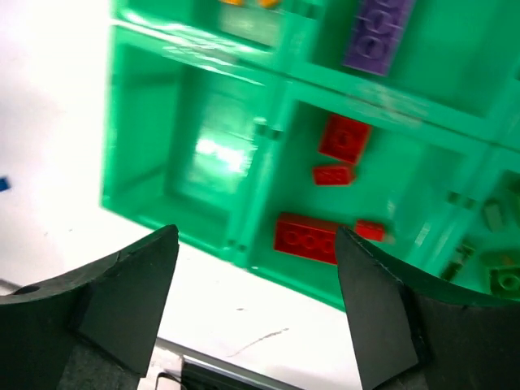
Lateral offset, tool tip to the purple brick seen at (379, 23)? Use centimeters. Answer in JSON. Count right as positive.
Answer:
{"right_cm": 8}
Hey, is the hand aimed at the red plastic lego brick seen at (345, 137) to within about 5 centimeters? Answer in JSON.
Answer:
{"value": false}
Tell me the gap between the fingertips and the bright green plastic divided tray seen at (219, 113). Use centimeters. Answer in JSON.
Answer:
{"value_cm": 17}
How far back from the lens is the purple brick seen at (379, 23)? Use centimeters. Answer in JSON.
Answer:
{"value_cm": 21}
